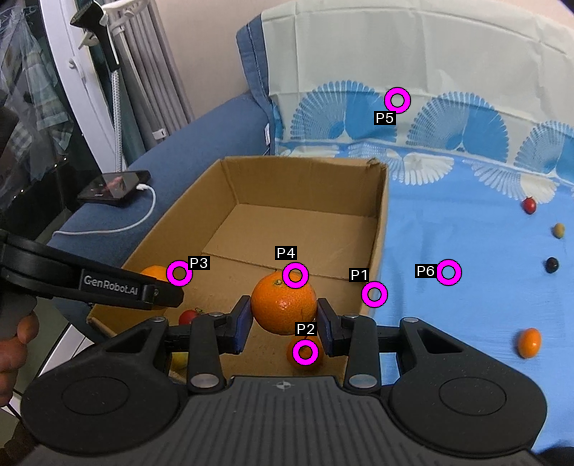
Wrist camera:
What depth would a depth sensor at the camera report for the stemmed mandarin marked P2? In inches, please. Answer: 9.8
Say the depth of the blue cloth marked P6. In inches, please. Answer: 13.3
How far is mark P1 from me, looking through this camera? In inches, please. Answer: 8.4
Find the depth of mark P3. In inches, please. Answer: 15.0
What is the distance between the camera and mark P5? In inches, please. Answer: 20.3
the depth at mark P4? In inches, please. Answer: 5.5
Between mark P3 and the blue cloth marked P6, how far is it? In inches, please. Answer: 15.7
